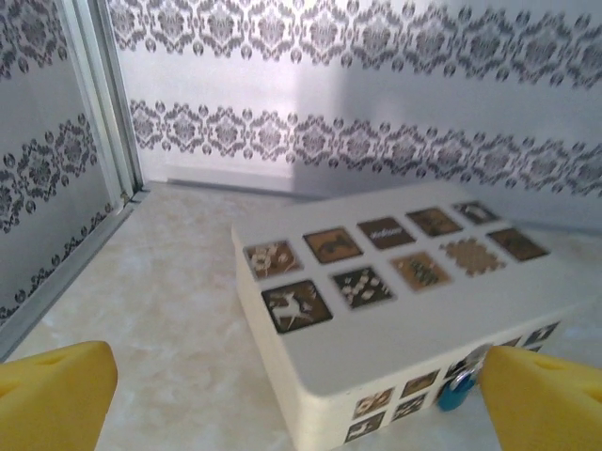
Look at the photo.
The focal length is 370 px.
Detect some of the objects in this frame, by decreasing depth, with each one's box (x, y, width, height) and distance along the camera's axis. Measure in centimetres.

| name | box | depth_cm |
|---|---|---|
| blue padlock | [437, 367, 41, 45] | 26.3 |
| white decorated box | [232, 182, 363, 269] | 24.9 |

